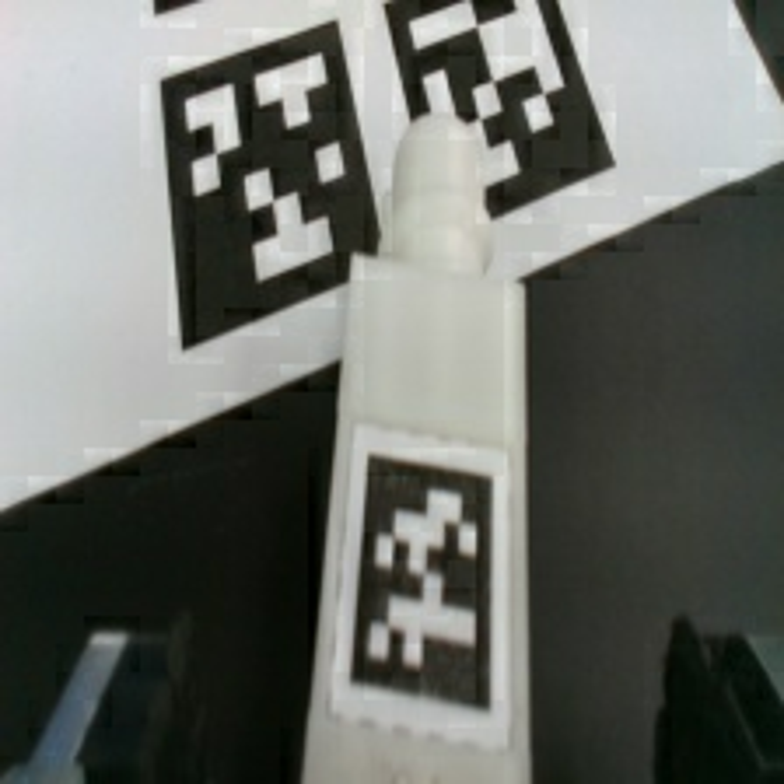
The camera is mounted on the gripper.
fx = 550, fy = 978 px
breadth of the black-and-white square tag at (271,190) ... 4.8 centimetres
